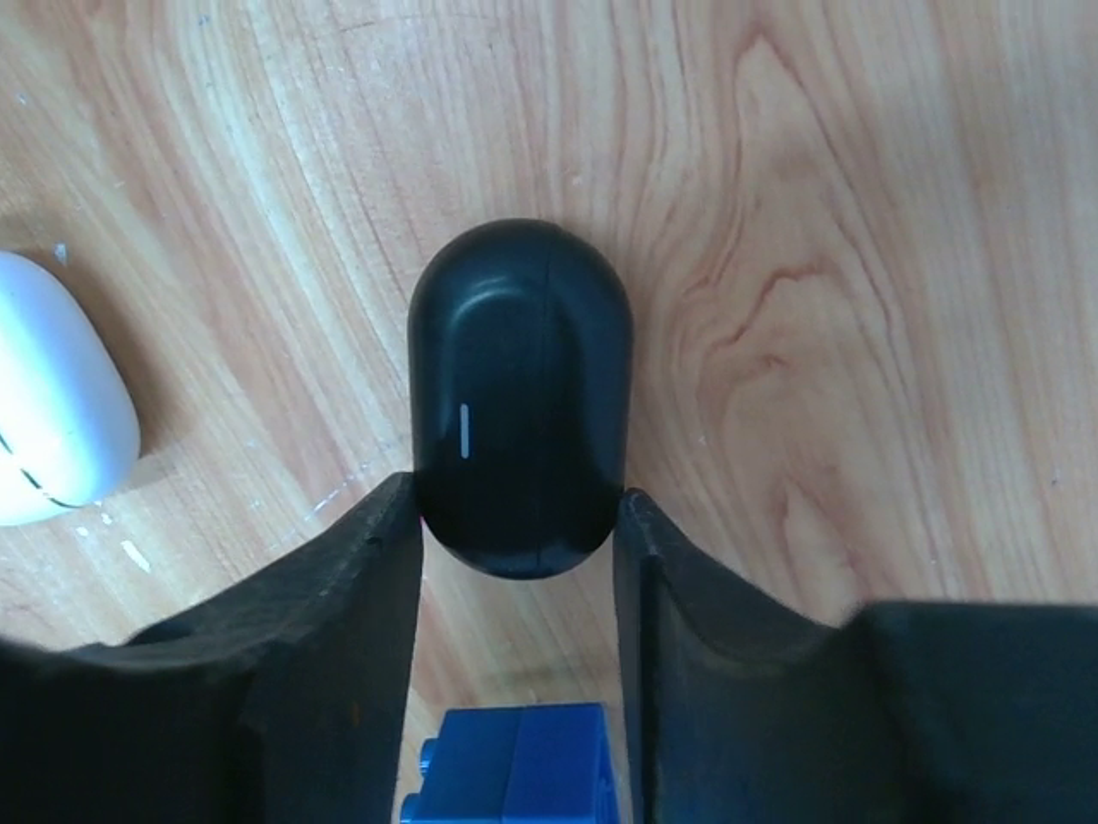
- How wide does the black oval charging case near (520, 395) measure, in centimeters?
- about 3.9 centimeters
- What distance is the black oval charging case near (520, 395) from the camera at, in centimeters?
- about 12.5 centimeters
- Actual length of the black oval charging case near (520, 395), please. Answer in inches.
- about 2.6 inches
